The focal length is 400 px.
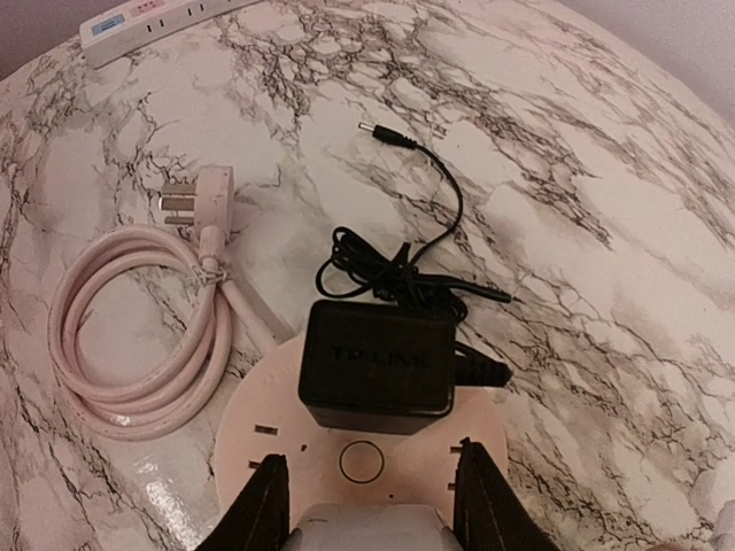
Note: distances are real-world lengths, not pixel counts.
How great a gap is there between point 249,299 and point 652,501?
21.8 cm

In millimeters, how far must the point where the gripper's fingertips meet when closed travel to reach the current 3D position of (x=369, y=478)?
27

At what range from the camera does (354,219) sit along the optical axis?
20.1 centimetres

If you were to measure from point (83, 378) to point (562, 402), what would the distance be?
22.1 cm

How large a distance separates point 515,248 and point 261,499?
0.170 metres

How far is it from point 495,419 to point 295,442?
0.069m

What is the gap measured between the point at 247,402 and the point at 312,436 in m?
0.026

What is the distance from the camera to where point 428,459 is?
119mm

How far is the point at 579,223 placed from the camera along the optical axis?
204 mm

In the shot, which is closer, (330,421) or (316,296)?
(330,421)

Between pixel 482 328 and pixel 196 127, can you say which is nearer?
pixel 482 328

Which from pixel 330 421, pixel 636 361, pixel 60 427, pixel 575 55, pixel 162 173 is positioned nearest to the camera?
pixel 330 421

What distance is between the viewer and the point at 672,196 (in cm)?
22.1

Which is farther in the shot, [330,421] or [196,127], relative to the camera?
[196,127]

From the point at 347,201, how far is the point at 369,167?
0.028m

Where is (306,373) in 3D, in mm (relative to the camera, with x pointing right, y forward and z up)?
(-12, 86, -23)

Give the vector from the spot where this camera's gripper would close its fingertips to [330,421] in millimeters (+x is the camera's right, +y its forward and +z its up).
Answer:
(-9, 11, 10)

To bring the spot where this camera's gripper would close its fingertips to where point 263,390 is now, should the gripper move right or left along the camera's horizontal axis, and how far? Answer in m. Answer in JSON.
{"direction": "left", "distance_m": 0.034}

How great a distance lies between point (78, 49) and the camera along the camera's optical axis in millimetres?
315

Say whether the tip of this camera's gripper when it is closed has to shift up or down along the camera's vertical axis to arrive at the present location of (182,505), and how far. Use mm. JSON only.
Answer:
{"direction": "down", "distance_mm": 44}

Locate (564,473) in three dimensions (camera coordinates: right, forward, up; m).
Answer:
(0.089, 0.140, -0.087)

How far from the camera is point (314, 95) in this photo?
0.824 feet

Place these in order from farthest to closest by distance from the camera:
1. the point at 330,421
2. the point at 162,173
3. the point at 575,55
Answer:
the point at 575,55, the point at 162,173, the point at 330,421

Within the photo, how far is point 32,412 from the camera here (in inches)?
5.66

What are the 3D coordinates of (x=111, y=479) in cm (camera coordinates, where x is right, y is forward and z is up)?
(-10.8, 13.4, -9.1)

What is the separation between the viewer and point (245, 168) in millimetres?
217

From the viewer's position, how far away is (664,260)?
7.65 inches
